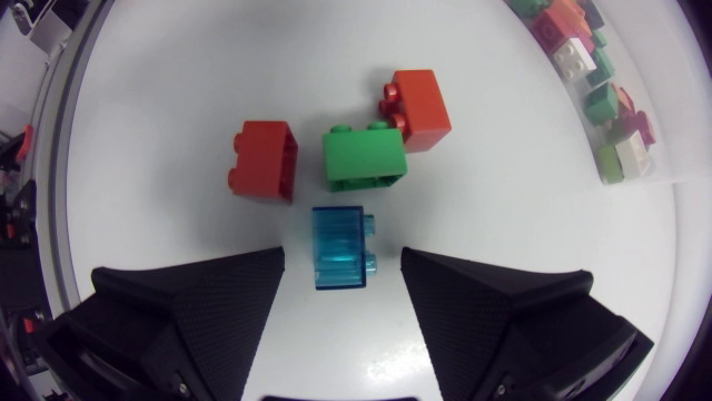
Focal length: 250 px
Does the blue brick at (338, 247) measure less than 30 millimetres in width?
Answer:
Yes
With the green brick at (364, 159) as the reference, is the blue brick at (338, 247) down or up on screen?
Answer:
down
